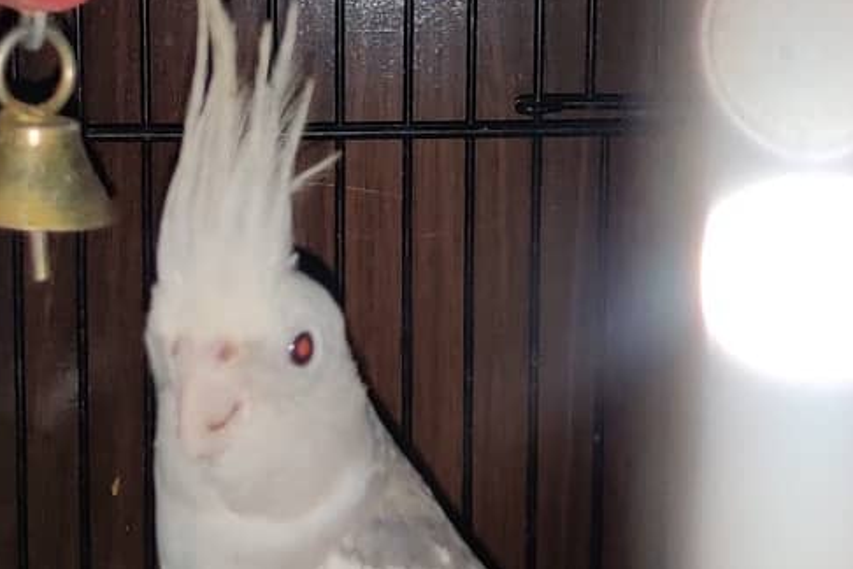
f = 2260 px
the metal ring at 64,69/pixel 764,290 closer to camera: The metal ring at 64,69.
Euclidean the metal ring at 64,69–the brass bell at 32,164: 1.6 cm.
shallower of pixel 836,413 and the brass bell at 32,164: The brass bell at 32,164.
pixel 236,190 z distance from camera: 40.2 cm.
pixel 759,158 distance from lens: 45.4 cm.
